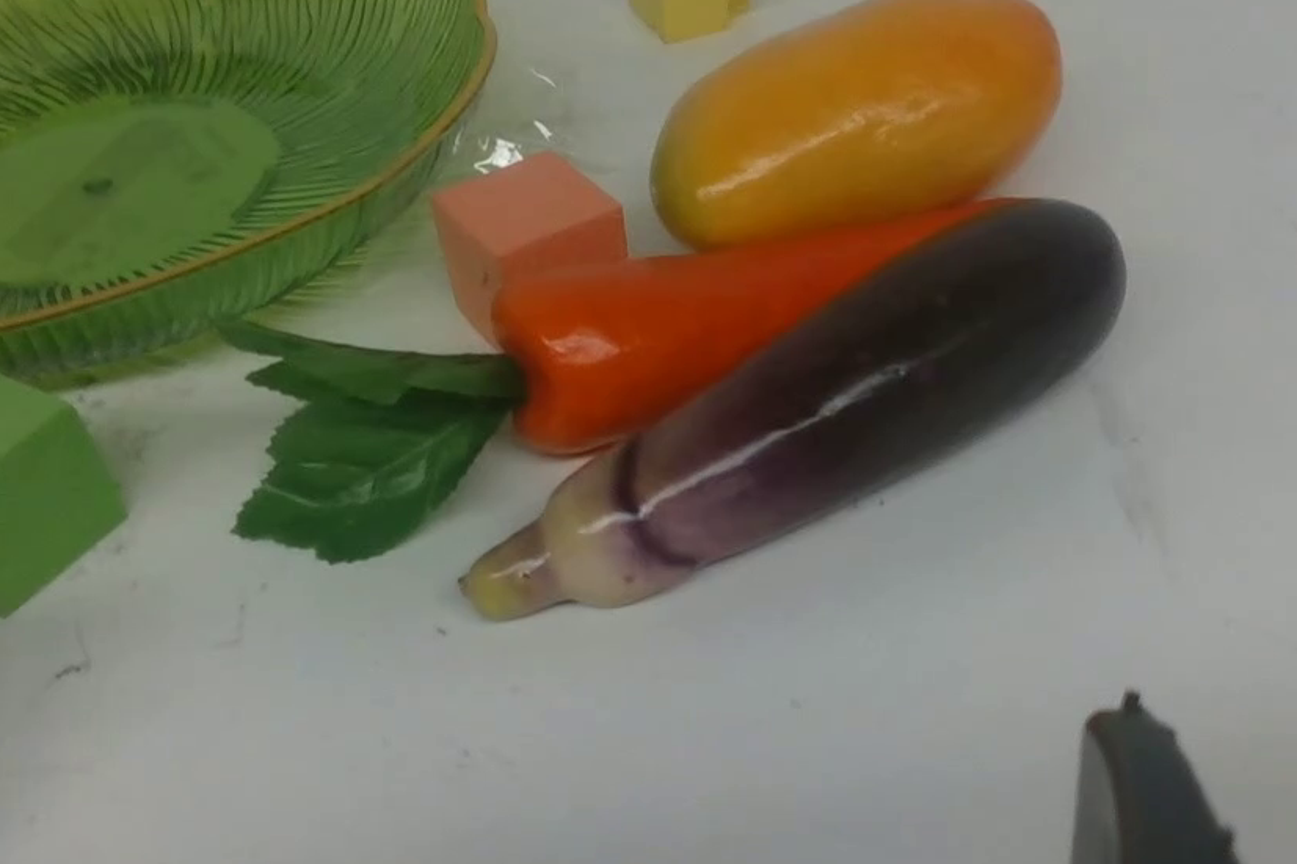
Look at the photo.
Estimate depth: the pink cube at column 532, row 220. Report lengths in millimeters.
343 millimeters
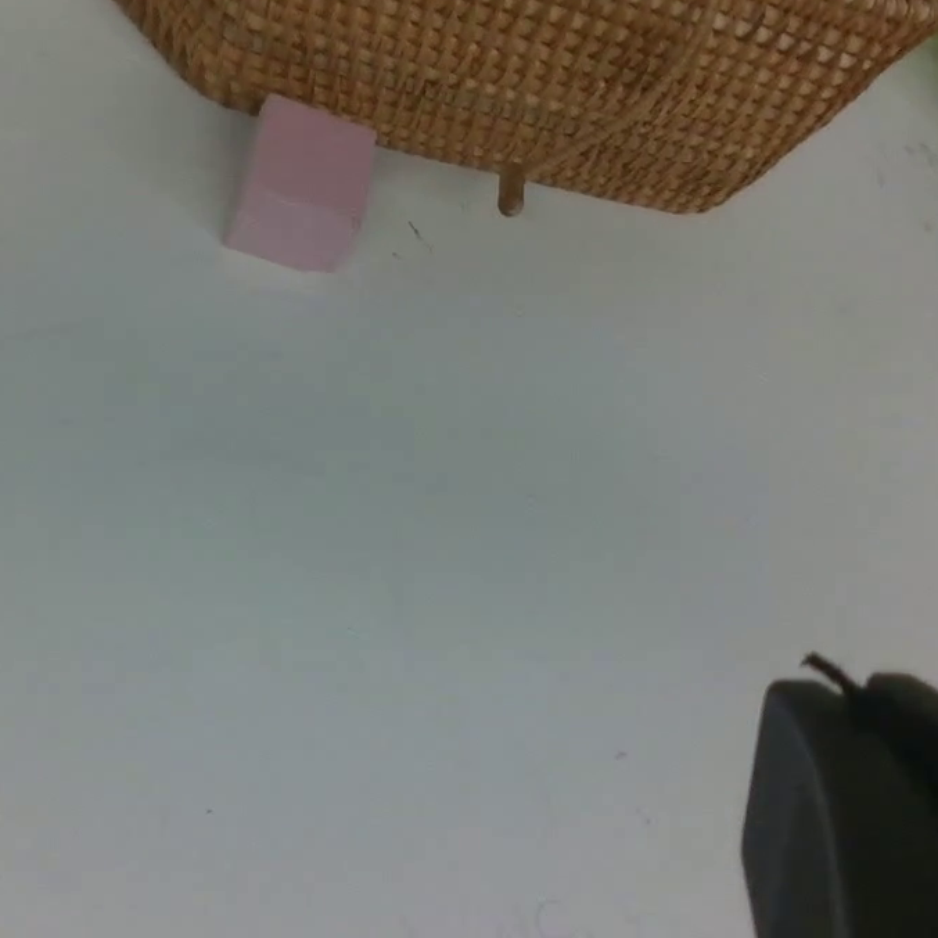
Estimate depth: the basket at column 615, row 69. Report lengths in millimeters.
372 millimeters
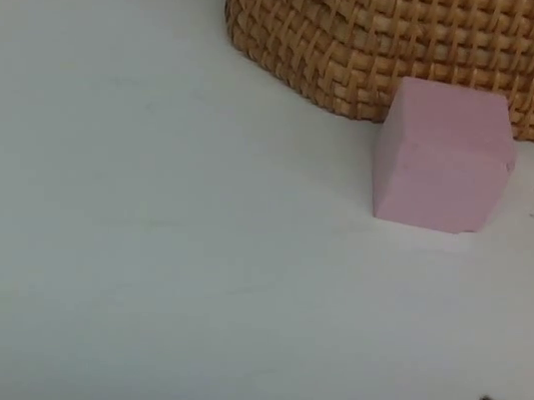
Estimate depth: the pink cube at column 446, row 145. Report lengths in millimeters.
280 millimeters
